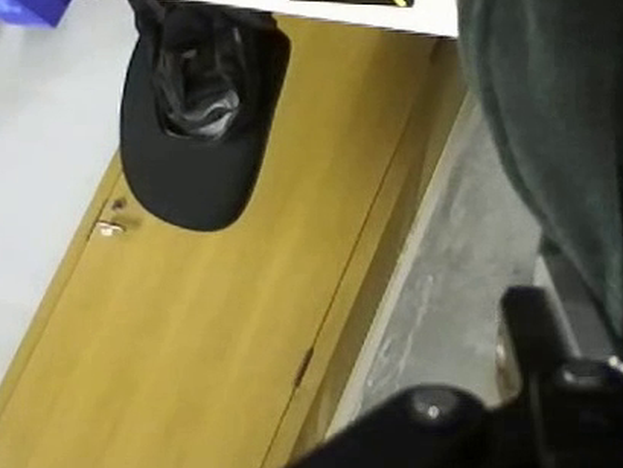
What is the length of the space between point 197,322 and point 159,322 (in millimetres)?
133

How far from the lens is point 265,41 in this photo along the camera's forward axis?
2223 millimetres

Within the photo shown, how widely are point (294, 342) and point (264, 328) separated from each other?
109 mm

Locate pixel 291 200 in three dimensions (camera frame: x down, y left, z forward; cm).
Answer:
(-9.5, 5.0, 292.4)

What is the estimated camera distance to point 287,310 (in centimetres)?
279.6

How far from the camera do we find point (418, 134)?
2.804 m

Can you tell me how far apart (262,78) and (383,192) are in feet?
2.195

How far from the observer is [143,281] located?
3.082m

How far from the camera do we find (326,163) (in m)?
2.914

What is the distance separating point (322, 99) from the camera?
118.22 inches

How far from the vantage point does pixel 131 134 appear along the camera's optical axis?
7.967 feet

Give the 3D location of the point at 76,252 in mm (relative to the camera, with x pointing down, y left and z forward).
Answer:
(53, 711, 3269)

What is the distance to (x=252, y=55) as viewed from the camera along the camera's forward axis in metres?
2.189

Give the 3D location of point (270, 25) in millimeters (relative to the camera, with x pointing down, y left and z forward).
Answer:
(-440, 83, 2193)

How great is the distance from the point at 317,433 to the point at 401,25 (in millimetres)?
1335

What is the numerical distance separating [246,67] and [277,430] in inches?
38.63

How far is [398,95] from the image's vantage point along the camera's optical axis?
288.2 centimetres

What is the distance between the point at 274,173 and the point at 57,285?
79.1 cm
